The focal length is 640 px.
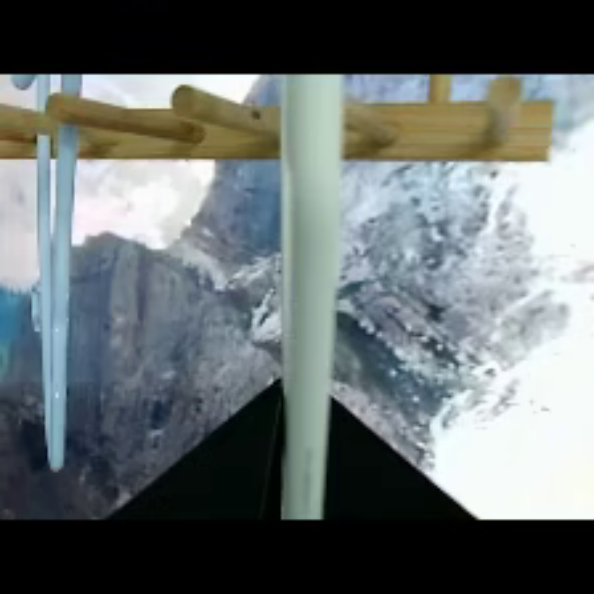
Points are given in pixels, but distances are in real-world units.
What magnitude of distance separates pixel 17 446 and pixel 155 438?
8.1 centimetres

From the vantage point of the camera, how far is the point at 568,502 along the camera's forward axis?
0.244m

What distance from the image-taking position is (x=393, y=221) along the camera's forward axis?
25.0 cm

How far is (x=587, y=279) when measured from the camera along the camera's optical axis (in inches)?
9.08

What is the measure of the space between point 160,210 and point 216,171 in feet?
0.105

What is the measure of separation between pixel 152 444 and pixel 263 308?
88 mm

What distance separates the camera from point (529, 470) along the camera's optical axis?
0.247m

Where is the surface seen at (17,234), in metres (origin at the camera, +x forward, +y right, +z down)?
(0.308, -0.126, -0.035)

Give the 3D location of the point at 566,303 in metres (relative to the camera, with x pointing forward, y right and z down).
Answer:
(0.234, 0.106, -0.001)

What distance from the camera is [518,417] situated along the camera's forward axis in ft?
0.806

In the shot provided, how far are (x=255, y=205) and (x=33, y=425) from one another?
16.3 centimetres

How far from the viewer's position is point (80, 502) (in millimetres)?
319

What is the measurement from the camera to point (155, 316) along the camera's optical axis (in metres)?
0.291

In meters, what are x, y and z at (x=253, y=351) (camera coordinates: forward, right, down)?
(0.278, -0.010, 0.020)

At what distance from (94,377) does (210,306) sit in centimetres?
7.2

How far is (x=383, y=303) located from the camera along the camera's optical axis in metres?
0.256

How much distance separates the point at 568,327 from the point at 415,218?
7.0 cm

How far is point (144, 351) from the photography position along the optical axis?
29.5 cm
